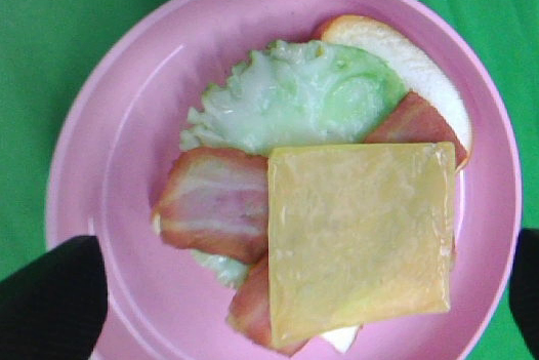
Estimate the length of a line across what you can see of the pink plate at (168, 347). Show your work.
True span ≈ 20.5 cm
Opposite edges: (49, 184), (520, 184)
Span in pixels = 520 − 49 = 471 px
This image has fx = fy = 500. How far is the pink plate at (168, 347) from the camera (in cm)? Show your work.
Depth = focal length × true span / span in pixels = 500 × 20.5 / 471 = 21.8 cm
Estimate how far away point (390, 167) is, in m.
0.219
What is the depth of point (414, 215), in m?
0.222
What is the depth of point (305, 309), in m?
0.211
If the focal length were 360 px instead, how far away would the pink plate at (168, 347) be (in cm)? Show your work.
Depth = focal length × true span / span in pixels = 360 × 20.5 / 471 = 15.7 cm
